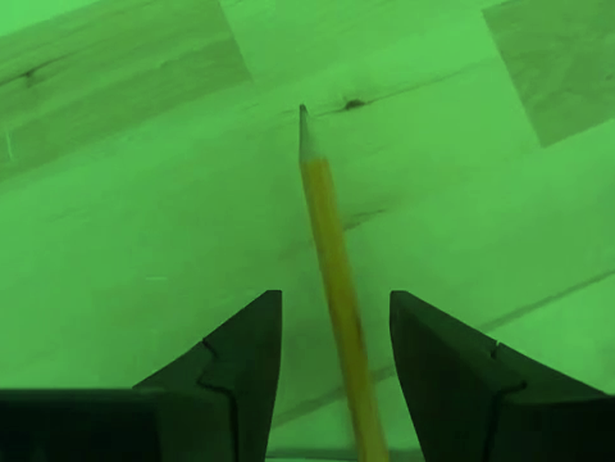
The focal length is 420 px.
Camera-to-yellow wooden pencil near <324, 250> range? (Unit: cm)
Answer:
11.8 centimeters
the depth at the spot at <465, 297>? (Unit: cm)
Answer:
12.2 centimeters
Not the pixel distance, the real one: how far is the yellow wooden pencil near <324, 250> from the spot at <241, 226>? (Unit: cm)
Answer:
2.5 centimeters
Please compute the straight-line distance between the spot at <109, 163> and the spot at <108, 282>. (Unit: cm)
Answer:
3.4 centimeters
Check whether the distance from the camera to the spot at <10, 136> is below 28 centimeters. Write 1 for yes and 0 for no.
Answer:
1
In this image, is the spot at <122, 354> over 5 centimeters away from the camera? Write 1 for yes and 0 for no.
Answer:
1
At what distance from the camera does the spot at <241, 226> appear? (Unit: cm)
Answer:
11.8 centimeters
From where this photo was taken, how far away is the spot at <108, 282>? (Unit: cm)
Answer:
11.4 centimeters
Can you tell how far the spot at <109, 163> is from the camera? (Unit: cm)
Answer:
11.6 centimeters
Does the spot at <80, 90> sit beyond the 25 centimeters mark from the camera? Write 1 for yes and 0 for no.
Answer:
0
